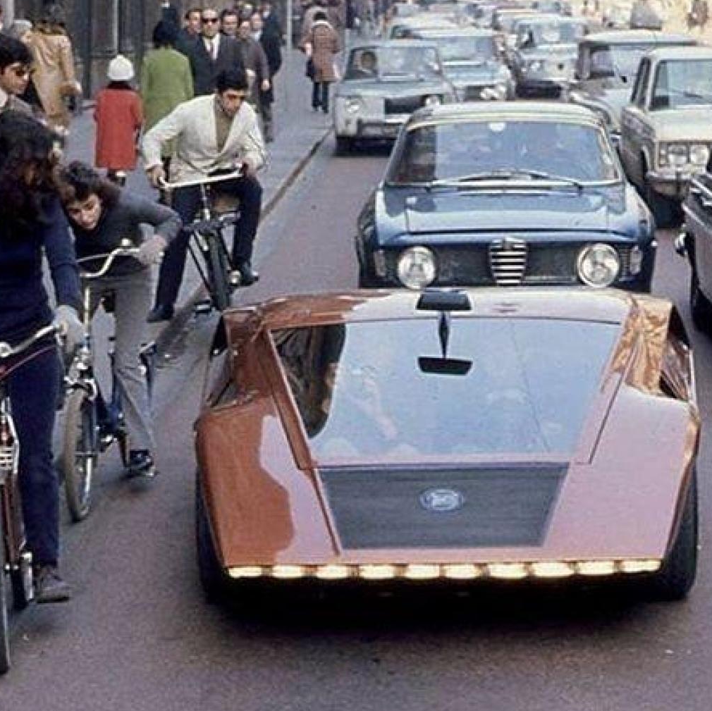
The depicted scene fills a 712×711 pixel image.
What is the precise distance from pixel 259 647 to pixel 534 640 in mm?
846

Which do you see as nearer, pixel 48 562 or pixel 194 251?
pixel 48 562

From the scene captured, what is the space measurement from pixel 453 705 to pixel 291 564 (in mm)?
750

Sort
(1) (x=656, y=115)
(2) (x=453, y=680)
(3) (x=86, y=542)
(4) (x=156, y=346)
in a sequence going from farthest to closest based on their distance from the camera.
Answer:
1. (1) (x=656, y=115)
2. (4) (x=156, y=346)
3. (3) (x=86, y=542)
4. (2) (x=453, y=680)

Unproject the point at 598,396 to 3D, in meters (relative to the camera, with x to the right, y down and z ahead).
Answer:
(0.81, 0.14, 8.47)

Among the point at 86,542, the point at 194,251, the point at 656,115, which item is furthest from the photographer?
the point at 656,115

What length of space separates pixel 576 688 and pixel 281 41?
119 feet

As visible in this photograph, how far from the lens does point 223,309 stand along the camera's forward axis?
48.5ft

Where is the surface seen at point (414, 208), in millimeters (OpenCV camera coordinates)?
(328, -833, 14387)

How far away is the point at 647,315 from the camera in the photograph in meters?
9.44

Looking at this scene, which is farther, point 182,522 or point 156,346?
point 156,346

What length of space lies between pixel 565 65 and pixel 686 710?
113 ft

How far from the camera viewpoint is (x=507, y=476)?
7.96 meters

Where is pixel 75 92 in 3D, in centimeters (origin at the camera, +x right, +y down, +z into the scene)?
(-215, -201, 1952)

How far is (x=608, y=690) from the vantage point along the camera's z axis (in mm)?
7275

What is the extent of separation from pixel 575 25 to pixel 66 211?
116 ft

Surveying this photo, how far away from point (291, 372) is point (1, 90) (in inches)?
159

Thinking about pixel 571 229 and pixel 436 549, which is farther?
pixel 571 229

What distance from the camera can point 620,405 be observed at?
8418 millimetres

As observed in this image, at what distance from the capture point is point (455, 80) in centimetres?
3601

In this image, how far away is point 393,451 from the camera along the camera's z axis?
8137 millimetres

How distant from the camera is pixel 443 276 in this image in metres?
13.7

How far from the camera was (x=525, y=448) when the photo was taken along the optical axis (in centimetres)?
814
